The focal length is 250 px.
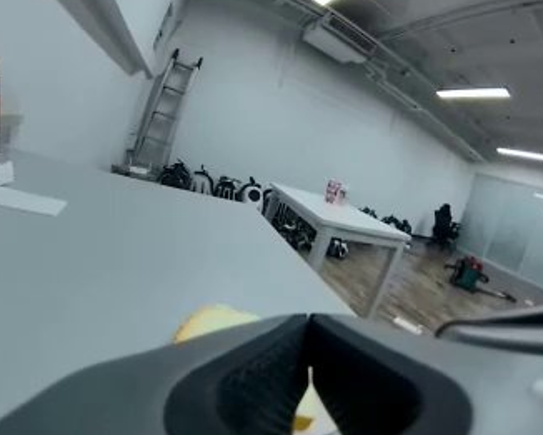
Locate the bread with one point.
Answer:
(210,325)

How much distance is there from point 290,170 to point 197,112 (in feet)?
5.36

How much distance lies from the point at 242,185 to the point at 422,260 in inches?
122.74

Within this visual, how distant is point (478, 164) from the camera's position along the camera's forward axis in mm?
4943

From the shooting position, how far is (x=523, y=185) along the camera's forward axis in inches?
158.54

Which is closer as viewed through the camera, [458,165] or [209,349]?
[209,349]

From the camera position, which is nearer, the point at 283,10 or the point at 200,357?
the point at 200,357

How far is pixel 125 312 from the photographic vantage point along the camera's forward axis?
0.856 feet

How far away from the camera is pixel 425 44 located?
293.3 cm

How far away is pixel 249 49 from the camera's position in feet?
10.30

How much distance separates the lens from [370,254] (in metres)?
3.23

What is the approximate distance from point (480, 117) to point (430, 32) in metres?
3.25

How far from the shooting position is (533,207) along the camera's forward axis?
3827 millimetres

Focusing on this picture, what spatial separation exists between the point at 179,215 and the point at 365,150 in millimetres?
4253

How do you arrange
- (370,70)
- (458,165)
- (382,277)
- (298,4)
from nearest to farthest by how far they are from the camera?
(382,277), (298,4), (370,70), (458,165)

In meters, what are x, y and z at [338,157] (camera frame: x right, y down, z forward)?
(1.142, -1.016, 4.074)

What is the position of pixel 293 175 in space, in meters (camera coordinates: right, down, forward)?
(0.351, -0.656, 3.903)

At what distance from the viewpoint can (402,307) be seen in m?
2.07
